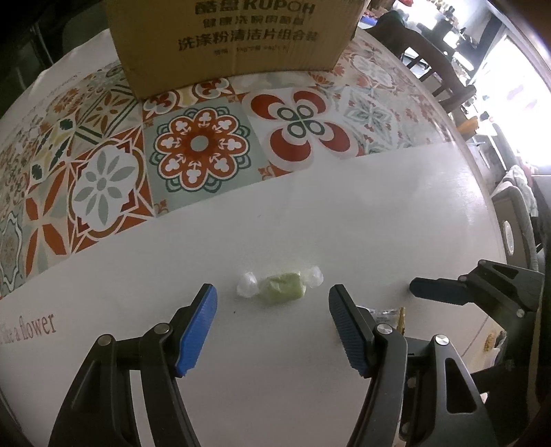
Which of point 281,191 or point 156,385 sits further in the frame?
point 281,191

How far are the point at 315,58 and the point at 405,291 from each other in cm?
24.9

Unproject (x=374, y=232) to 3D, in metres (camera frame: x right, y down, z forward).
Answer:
(0.079, -0.001, 0.153)

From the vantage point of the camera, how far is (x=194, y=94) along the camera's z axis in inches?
6.21

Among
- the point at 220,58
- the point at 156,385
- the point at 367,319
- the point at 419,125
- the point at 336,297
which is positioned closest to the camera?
the point at 156,385

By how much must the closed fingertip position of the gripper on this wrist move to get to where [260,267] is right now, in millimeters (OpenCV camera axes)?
(-8, -14, 3)

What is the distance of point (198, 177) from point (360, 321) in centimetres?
13.3

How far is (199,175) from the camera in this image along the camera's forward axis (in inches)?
5.55

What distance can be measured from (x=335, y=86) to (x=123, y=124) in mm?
225

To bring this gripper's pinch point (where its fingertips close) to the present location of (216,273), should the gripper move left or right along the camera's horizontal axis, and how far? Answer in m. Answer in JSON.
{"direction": "left", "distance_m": 0.035}

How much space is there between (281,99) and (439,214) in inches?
7.90

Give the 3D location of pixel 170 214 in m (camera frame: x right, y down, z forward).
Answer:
(-0.069, -0.014, 0.131)

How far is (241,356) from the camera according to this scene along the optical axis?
0.118m

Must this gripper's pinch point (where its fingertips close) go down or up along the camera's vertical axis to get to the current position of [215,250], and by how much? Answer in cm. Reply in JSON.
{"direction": "up", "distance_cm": 2.4}

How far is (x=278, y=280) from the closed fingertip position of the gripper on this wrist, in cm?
1.0

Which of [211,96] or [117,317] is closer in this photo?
[117,317]

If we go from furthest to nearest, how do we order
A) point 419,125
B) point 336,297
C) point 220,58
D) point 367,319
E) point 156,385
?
point 419,125
point 220,58
point 336,297
point 367,319
point 156,385

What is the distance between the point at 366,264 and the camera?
5.74 inches

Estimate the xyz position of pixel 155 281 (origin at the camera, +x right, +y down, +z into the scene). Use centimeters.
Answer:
(-7.6, 3.0, 12.0)

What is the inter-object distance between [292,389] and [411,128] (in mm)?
299

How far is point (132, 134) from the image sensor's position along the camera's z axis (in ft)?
0.458

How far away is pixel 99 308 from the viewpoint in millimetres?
107

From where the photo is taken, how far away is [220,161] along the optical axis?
14.5cm

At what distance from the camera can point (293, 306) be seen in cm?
13.1

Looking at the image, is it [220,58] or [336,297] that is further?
[220,58]

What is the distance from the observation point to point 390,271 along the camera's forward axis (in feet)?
0.486

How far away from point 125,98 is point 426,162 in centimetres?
34.2
